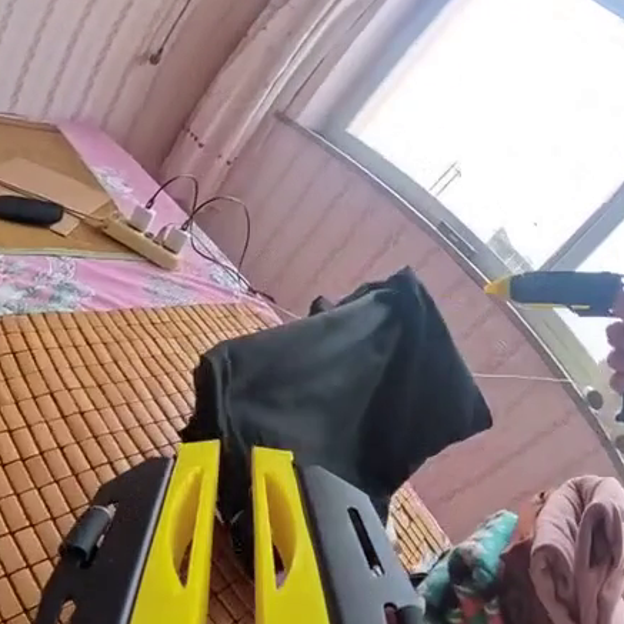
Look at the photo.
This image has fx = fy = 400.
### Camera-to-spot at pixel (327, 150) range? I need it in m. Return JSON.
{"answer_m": 1.88}

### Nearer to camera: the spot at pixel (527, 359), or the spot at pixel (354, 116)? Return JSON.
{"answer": "spot at pixel (527, 359)"}

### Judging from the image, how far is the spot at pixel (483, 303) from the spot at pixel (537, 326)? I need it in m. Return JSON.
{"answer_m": 0.23}

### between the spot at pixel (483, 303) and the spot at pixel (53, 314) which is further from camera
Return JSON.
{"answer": "spot at pixel (483, 303)"}

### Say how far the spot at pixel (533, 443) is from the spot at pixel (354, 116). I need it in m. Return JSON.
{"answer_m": 1.71}

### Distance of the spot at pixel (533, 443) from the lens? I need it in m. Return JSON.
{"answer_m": 1.40}

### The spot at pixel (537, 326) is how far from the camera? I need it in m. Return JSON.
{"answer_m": 1.46}

